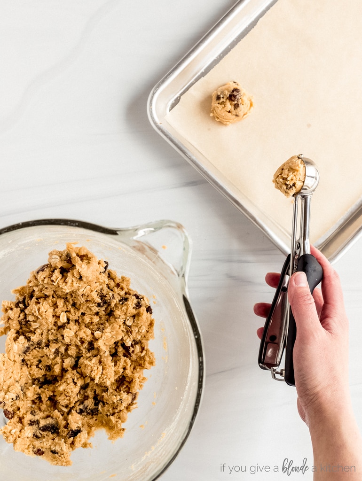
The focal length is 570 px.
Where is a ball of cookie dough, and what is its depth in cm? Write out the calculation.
Pixel: (230, 103)
Edge pixels: (214, 117), (246, 92)
Span in pixels = sqrt((246 - 214)^2 + (117 - 92)^2) = 41 px
True span ≈ 4.0 cm
Depth = focal length * true span / span in pixels = 570 * 4.0 / 41 = 55.6 cm
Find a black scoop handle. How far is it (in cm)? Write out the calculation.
Pixel: (313, 283)
Edge pixels: (286, 382), (310, 254)
Span in pixels = sqrt((310 - 286)^2 + (382 - 254)^2) = 130 px
True span ≈ 11.5 cm
Depth = focal length * true span / span in pixels = 570 * 11.5 / 130 = 50.4 cm
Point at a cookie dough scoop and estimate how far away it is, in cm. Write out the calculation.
Pixel: (297, 260)
Edge pixels: (278, 379), (302, 156)
Span in pixels = sqrt((302 - 278)^2 + (379 - 156)^2) = 224 px
True span ≈ 20.5 cm
Depth = focal length * true span / span in pixels = 570 * 20.5 / 224 = 52.2 cm
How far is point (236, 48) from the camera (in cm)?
57.3
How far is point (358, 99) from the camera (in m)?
0.579
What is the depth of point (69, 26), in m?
0.578
